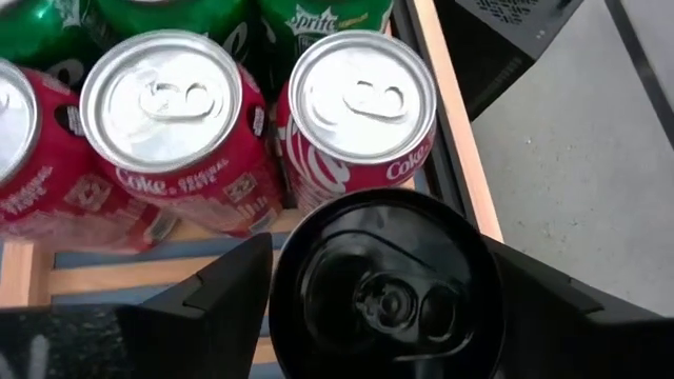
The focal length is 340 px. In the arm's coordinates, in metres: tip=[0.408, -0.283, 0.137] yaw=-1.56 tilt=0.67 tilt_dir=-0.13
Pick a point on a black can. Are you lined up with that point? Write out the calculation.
Black can: at (384, 290)
Going straight down, the gripper lands at: (373, 249)
Error right in the picture ≈ -0.004 m
Error up in the picture ≈ -0.013 m
Picture right, in the arm's axes = (cos(yaw), sin(yaw)) = (cos(-1.56), sin(-1.56)) = (0.011, -1.000)
Picture up, in the arm's axes = (-sin(yaw), cos(yaw)) = (1.000, 0.011)
Move = error right × picture right + error up × picture up = -0.004 × (0.011, -1.000) + (-0.013) × (1.000, 0.011) = (-0.013, 0.004) m
New position = tip + move = (0.408, -0.283) + (-0.013, 0.004) = (0.395, -0.279) m
Length of the move = √((-0.013)² + 0.004²) = 0.014 m
Lined up (within 0.02 m)? 0.014 < 0.02, so yes
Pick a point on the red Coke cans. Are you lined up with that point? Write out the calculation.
Red Coke cans: at (358, 116)
Going straight down, the gripper lands at: (373, 249)
Error right in the picture ≈ -0.004 m
Error up in the picture ≈ 0.048 m
Picture right, in the arm's axes = (cos(yaw), sin(yaw)) = (cos(-1.56), sin(-1.56)) = (0.011, -1.000)
Picture up, in the arm's axes = (-sin(yaw), cos(yaw)) = (1.000, 0.011)
Move = error right × picture right + error up × picture up = -0.004 × (0.011, -1.000) + 0.048 × (1.000, 0.011) = (0.048, 0.005) m
New position = tip + move = (0.408, -0.283) + (0.048, 0.005) = (0.456, -0.278) m
Length of the move = √(0.048² + 0.005²) = 0.048 m
Lined up (within 0.02 m)? 0.048 ≥ 0.02, so no
